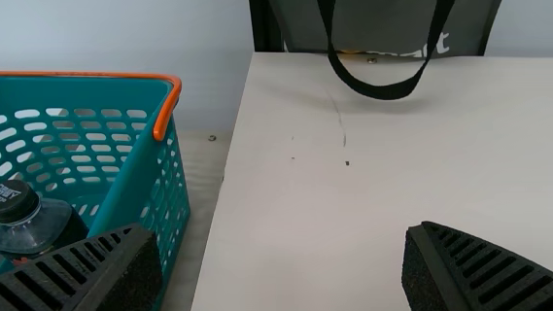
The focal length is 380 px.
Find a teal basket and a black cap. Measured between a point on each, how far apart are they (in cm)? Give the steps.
Teal basket: pixel (79, 137), depth ≈ 49.9 cm
Black cap: pixel (17, 198), depth ≈ 33.7 cm
Gap across the image ≈ 9.2 cm
Depth gap = 49.9 − 33.7 = 16.2 cm
Distance = √(gap across the image² + depth gap²) = √(9.2² + 16.2²) = 18.6 cm
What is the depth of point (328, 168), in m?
0.399
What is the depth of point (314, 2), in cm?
43.8
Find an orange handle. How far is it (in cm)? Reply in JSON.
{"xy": [169, 103], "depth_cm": 36.4}
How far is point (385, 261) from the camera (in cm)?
32.6
